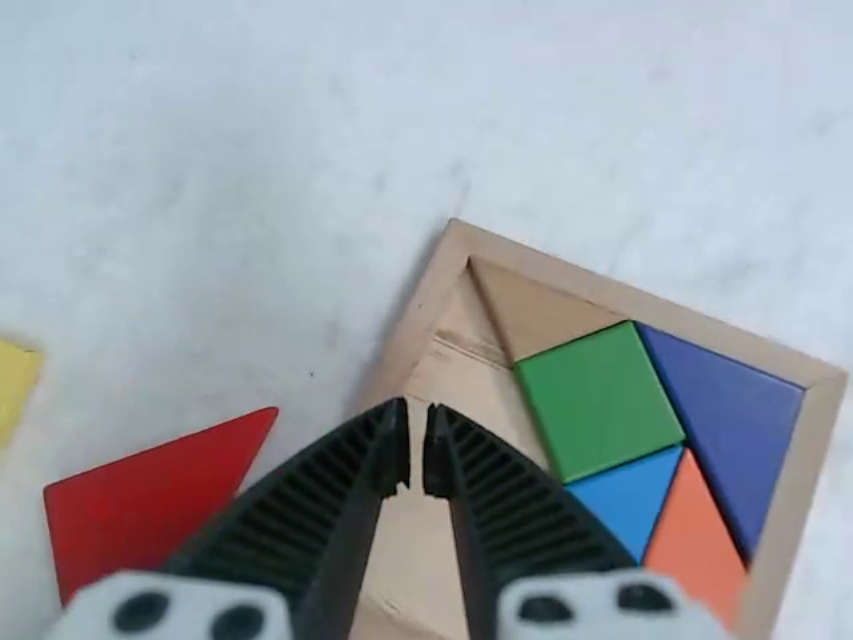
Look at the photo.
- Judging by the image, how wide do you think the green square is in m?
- 0.034 m.
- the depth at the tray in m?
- 0.171 m.
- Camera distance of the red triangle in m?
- 0.162 m.
